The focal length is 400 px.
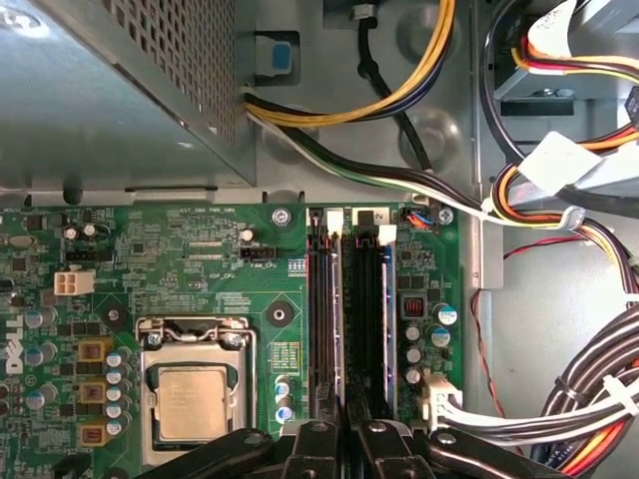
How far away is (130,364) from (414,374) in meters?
0.124

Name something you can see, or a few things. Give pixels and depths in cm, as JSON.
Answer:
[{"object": "silver processor", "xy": [195, 403], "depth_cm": 17.1}]

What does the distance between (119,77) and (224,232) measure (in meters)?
0.115

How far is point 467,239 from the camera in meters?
0.185

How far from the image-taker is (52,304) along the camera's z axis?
17.8cm

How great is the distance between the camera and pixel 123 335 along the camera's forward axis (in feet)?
0.583

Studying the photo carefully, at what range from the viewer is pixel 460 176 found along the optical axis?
18.6 centimetres

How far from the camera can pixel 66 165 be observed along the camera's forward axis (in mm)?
137

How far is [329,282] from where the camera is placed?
15.4cm

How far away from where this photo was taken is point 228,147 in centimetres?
13.6

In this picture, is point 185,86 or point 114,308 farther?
point 114,308

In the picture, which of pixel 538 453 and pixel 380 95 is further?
pixel 380 95

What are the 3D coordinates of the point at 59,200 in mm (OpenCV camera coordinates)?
(-124, -22, 188)

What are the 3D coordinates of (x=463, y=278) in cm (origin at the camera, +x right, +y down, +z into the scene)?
(6.8, 1.6, 18.4)

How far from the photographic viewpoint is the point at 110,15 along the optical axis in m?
0.062

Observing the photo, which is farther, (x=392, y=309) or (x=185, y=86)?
(x=392, y=309)

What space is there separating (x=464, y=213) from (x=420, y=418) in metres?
0.092

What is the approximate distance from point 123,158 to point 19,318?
0.110m
